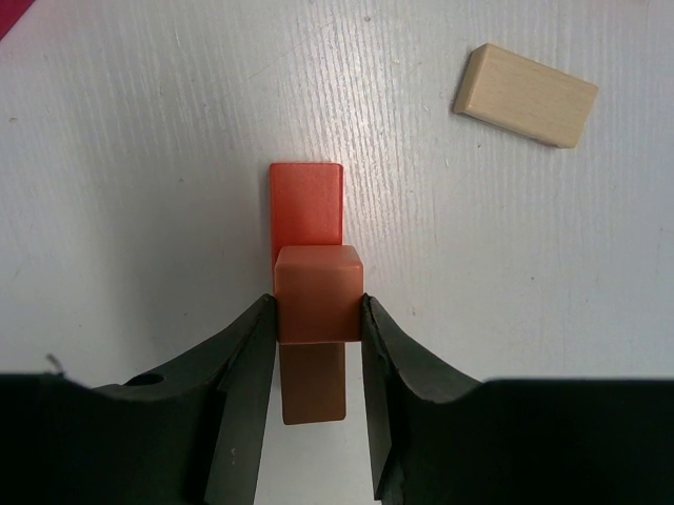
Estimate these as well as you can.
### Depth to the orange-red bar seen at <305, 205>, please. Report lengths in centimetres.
16.9 cm

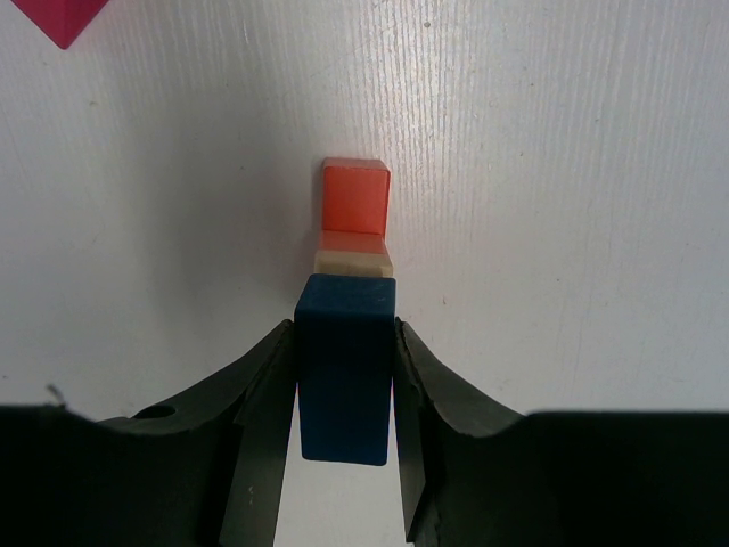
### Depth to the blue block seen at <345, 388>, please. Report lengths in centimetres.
14.3 cm

